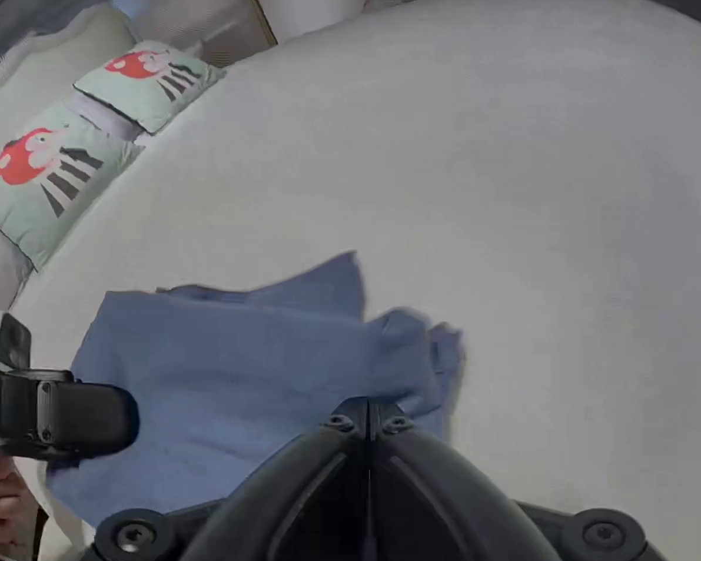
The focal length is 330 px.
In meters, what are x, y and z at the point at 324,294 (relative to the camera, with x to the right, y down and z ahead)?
(-0.016, 0.009, 0.209)

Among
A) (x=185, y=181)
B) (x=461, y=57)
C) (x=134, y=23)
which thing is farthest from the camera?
(x=134, y=23)

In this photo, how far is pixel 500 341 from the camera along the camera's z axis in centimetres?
15.2

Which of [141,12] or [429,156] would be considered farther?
[141,12]

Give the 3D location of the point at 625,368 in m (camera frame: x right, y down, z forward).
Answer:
(0.126, 0.044, 0.117)

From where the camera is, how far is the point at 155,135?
2.718 ft

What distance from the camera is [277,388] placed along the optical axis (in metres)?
0.163

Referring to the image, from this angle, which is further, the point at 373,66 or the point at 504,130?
the point at 373,66

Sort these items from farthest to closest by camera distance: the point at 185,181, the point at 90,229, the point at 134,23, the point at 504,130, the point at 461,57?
1. the point at 134,23
2. the point at 90,229
3. the point at 185,181
4. the point at 461,57
5. the point at 504,130

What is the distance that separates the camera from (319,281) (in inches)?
8.61

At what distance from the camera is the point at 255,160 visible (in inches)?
15.31

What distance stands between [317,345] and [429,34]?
0.642 metres

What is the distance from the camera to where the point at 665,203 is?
0.151 metres

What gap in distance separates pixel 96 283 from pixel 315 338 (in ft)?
1.267

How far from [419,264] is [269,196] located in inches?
7.29

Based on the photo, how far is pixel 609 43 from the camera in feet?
0.996

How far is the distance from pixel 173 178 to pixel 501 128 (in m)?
0.480

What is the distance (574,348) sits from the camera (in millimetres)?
134

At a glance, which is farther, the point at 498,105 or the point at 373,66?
the point at 373,66

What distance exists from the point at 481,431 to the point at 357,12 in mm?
2848

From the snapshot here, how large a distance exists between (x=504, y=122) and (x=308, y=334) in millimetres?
251

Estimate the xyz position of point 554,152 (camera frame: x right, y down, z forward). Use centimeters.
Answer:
(15.8, -9.8, 21.5)

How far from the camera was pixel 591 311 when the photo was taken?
0.140 metres
